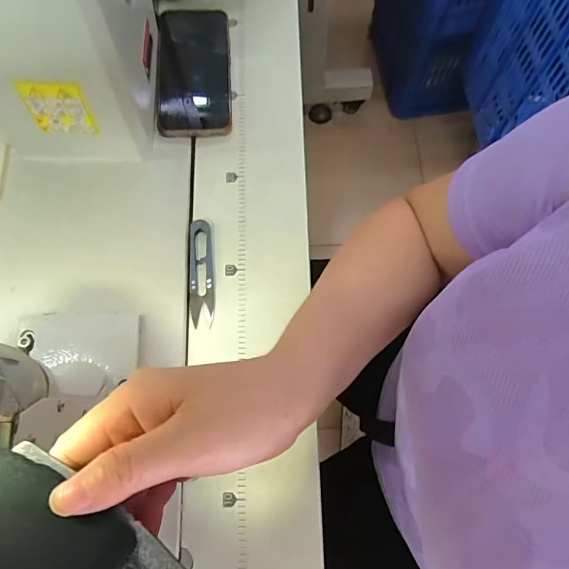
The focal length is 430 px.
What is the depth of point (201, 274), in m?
0.399
